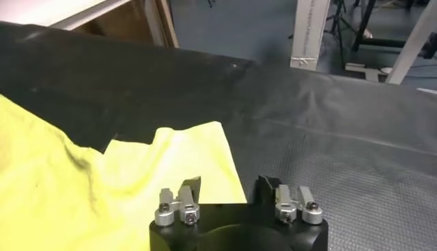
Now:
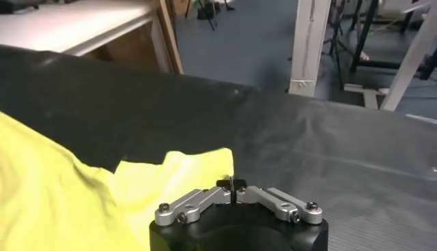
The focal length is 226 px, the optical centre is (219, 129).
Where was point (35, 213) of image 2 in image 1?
[19, 193]
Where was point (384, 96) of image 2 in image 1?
[386, 76]
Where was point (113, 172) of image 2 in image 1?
[103, 152]
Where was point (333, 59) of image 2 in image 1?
[335, 37]
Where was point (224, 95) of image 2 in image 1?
[221, 69]
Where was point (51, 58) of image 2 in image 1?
[37, 32]
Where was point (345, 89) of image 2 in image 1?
[347, 68]
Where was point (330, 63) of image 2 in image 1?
[332, 41]
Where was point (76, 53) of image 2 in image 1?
[65, 27]
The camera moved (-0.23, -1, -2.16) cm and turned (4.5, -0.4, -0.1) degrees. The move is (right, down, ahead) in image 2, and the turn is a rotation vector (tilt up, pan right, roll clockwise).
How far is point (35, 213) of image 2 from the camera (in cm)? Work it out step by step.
Match in image 1: (19, 193)
Lens distortion: small
Without the rotation = (19, 193) rotated by (-4.5, 0.4, 0.1) degrees = (17, 212)
Shift in x = 17 - 35 = -18 px
Pixels from centre = 17 - 219 = -202 px
Depth = (focal length × move right - pixels from centre × move ahead) / shift = (226 × (-0.23) - (-202) × (-2.16)) / (-18) = (-51.98 - 436.32) / (-18) = -488.3 / (-18) = 27.1 cm
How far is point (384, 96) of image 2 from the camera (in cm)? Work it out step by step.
Match in image 1: (386, 76)
Lens distortion: small
Without the rotation = (386, 76) rotated by (-4.5, 0.4, 0.1) degrees = (386, 94)
Shift in x = 386 - 384 = 2 px, too small to triangulate
Estimated depth ≈ 154.9 cm
